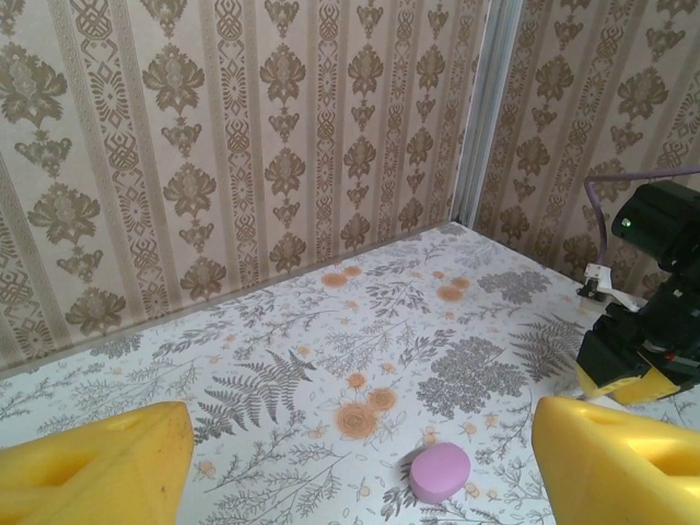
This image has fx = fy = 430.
Input: How long is the earbud at pixel [440, 473] please?
[A] 3.9 inches
[B] 1.0 inches
[C] 2.5 inches
[D] 1.5 inches
Output: [C]
